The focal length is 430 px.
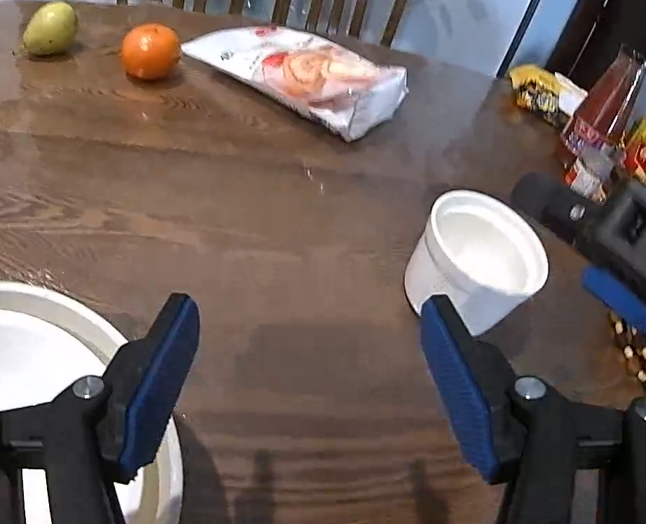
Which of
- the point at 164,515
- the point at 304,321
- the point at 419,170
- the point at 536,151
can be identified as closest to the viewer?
the point at 164,515

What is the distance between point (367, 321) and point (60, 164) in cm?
24.0

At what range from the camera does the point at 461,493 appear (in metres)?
0.199

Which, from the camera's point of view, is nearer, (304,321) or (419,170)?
(304,321)

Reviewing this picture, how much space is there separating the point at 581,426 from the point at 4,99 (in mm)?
438

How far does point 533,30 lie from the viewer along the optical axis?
262.7 centimetres

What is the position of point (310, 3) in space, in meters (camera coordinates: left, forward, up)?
(0.036, 1.105, 0.760)

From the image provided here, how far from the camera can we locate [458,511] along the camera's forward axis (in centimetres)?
19.2

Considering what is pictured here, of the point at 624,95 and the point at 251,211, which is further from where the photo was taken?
the point at 624,95

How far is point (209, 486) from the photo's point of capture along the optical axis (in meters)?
0.173

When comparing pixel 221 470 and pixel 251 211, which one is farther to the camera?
pixel 251 211

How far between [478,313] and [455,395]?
0.156 metres

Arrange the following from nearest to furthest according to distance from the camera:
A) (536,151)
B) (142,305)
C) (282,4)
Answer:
(142,305) → (536,151) → (282,4)

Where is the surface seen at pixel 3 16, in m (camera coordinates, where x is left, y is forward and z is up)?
(0.432, 0.384, 0.307)

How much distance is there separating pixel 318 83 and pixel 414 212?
0.137 meters

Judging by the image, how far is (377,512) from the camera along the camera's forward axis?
0.606 ft

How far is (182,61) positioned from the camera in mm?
402

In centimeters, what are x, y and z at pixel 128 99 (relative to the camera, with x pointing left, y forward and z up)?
(17.5, 33.4, 13.9)

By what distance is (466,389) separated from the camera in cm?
8.7

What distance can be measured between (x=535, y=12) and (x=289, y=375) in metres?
3.357

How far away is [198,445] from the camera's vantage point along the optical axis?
7.29 inches

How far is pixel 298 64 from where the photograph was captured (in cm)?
35.8

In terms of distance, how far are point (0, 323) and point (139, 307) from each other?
0.285 ft
